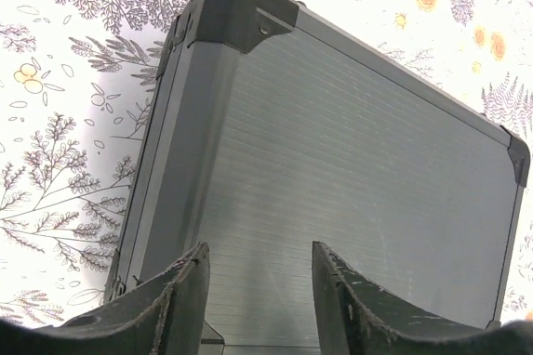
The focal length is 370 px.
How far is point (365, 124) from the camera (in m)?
0.23
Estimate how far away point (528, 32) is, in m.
0.50
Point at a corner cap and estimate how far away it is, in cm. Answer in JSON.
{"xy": [236, 13], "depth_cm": 17.7}
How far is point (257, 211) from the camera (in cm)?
19.1
